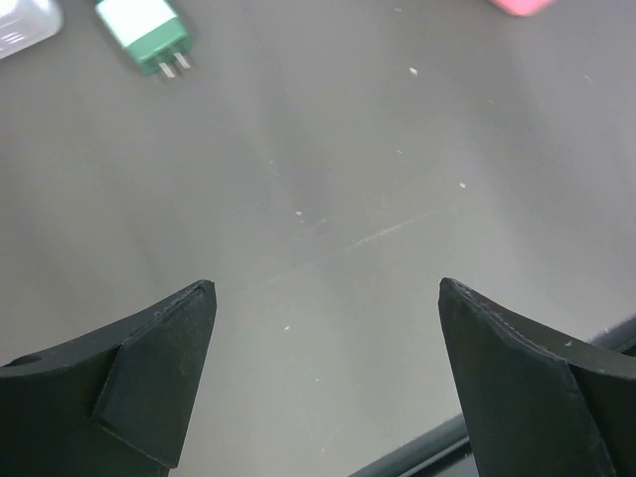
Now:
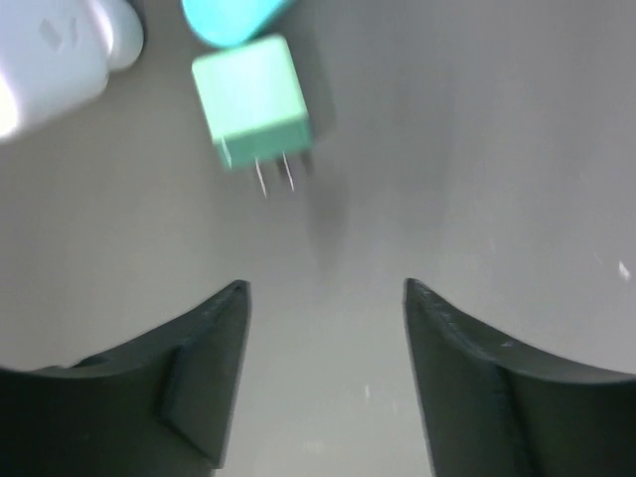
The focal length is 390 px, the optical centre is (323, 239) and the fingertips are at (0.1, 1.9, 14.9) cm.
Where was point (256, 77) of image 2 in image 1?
[140, 1]
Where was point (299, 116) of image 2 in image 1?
[173, 16]
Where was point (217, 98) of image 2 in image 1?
[119, 19]
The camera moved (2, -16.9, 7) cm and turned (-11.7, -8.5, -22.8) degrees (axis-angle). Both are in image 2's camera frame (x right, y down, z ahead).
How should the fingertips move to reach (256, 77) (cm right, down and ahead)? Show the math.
Same point in image 1: (140, 1)
Lens distortion: small
Without the rotation = (140, 1) rotated by (11.7, 8.5, 22.8) degrees = (314, -162)
Shift in y = -162 − 77 = -239 px
Pixels from centre = -162 − 239 = -401 px
Depth = (focal length × move down − pixels from centre × move ahead) / shift = (390 × (-16.9) − (-401) × 7) / (-239) = (-6591 − (-2807)) / (-239) = -3784 / (-239) = 15.8 cm
Right of the camera = (x − centre x) × depth / focal length = (256 − 323) × 15.8 / 390 = -2.7 cm
Down from the camera = (y − centre y) × depth / focal length = (77 − 239) × 15.8 / 390 = -6.6 cm
Offset = (right, down, depth) − fingertips = (-2.7, -6.6, 15.8) − (0.1, 1.9, 14.9) = (-2.8, -8.5, 0.9) cm
Would closing now pinch that exact spot? no
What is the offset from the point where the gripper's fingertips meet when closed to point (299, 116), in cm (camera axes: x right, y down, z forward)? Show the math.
Same point in image 1: (173, 16)
Lens distortion: small
Without the rotation = (173, 16) rotated by (11.7, 8.5, 22.8) degrees = (342, -132)
Shift in y = -132 − 116 = -248 px
Pixels from centre = -132 − 239 = -371 px
Depth = (focal length × move down − pixels from centre × move ahead) / shift = (390 × (-16.9) − (-371) × 7) / (-248) = (-6591 − (-2597)) / (-248) = -3994 / (-248) = 16.1 cm
Right of the camera = (x − centre x) × depth / focal length = (299 − 323) × 16.1 / 390 = -1.0 cm
Down from the camera = (y − centre y) × depth / focal length = (116 − 239) × 16.1 / 390 = -5.1 cm
Offset = (right, down, depth) − fingertips = (-1.0, -5.1, 16.1) − (0.1, 1.9, 14.9) = (-1.1, -7.0, 1.2) cm
Would closing now pinch that exact spot? no
